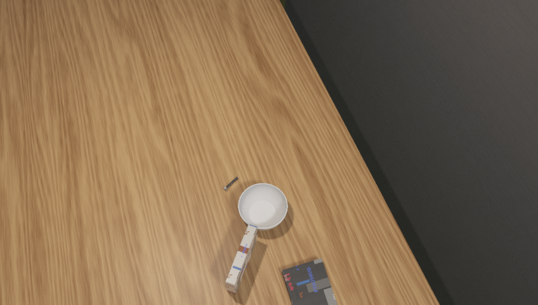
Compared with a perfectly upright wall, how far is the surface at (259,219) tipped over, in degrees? 90°
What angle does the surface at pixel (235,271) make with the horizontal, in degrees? 1°
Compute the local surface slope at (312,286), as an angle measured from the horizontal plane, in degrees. 8°
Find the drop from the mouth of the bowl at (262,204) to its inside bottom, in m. 0.04 m
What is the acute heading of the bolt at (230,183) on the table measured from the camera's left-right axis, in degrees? 47°
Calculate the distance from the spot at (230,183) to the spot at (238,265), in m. 0.19 m
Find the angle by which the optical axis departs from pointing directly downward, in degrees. 31°
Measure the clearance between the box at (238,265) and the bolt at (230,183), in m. 0.10 m
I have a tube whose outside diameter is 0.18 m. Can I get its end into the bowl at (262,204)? no
